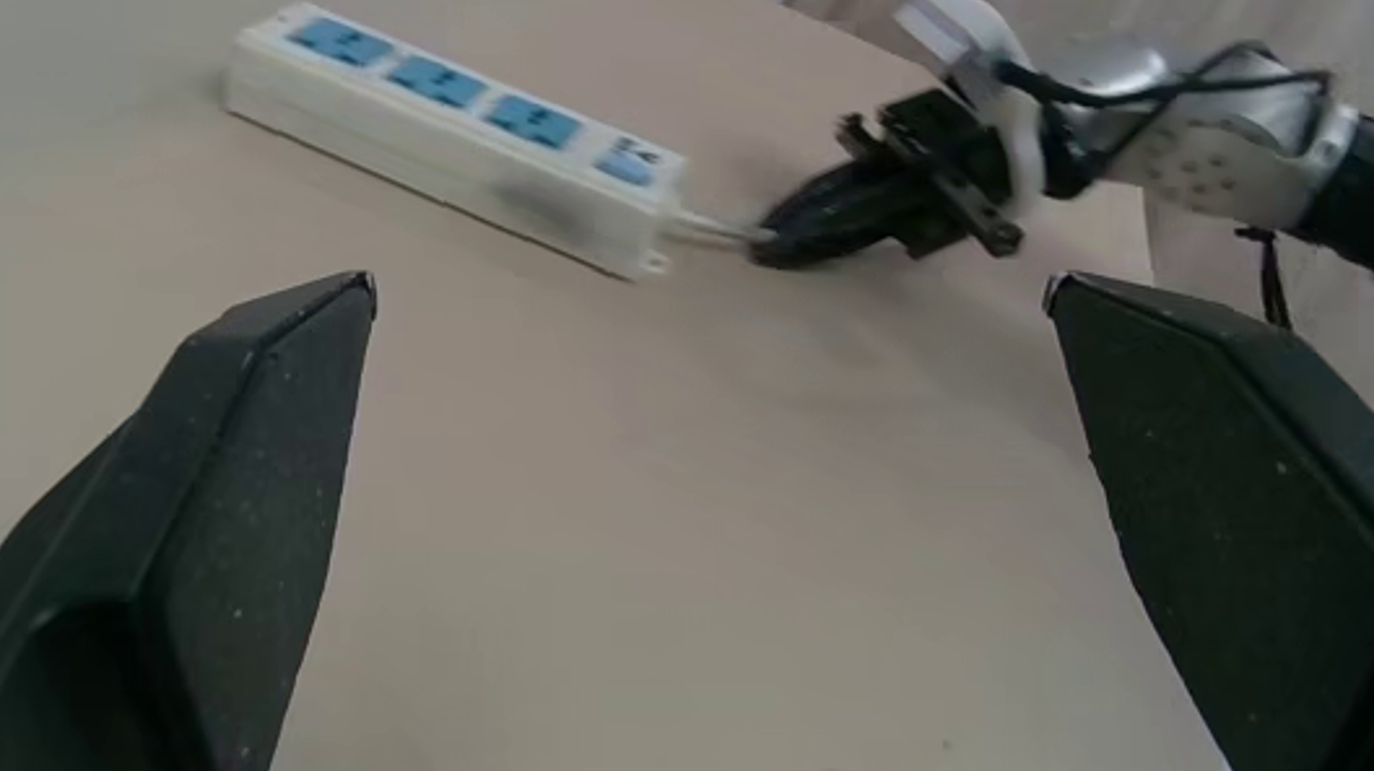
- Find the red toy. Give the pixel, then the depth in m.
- There isn't a red toy in this view.
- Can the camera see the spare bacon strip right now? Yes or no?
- no
- I'd like to know the width of the strip near (453, 112). Measure in m. Roughly is fine.
- 0.05 metres
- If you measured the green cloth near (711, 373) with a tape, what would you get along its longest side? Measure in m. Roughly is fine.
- The camera can't see the green cloth from here.
